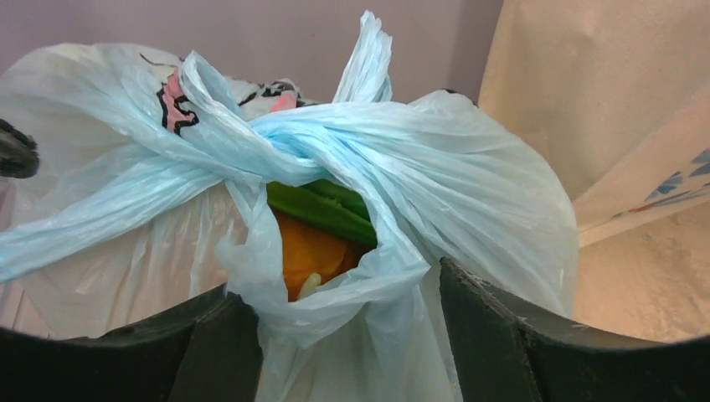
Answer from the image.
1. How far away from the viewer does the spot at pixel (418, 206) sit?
Approximately 5.1 inches.
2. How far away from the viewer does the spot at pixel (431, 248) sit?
Approximately 5.3 inches.
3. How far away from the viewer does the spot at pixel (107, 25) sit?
Approximately 11.0 inches.
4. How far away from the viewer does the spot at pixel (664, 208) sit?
Approximately 11.8 inches.
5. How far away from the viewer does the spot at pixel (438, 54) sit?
Approximately 14.1 inches.
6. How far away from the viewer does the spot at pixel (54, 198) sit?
Approximately 5.2 inches.
